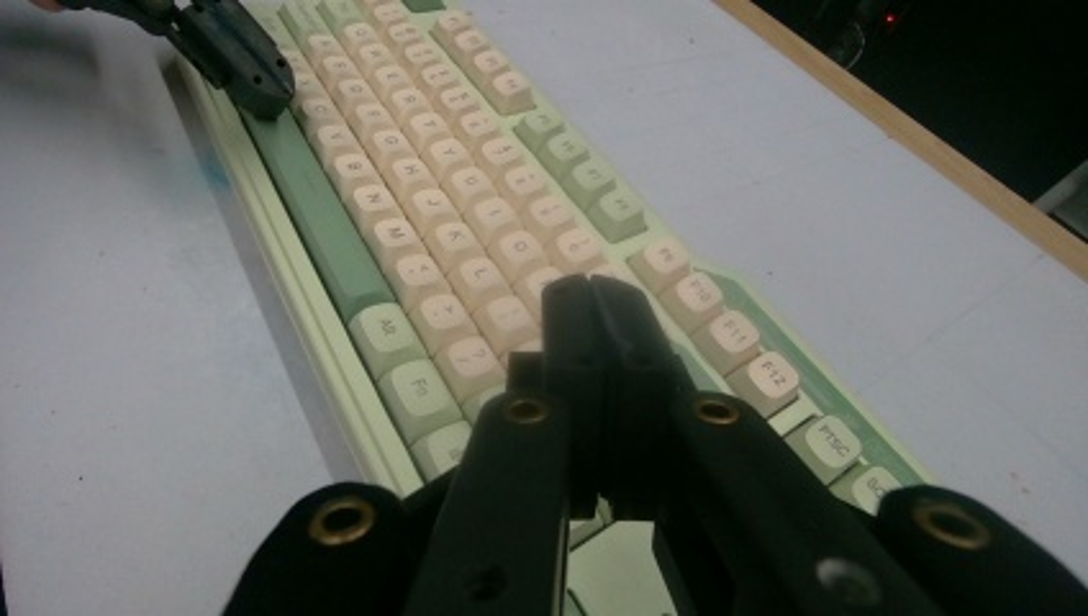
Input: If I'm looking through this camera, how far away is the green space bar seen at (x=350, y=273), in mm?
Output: It's about 184 millimetres away.
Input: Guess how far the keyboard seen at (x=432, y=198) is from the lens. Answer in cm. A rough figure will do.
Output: The keyboard seen at (x=432, y=198) sits about 21 centimetres away.
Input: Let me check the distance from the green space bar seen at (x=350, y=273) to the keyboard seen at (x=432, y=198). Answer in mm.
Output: Around 45 millimetres.
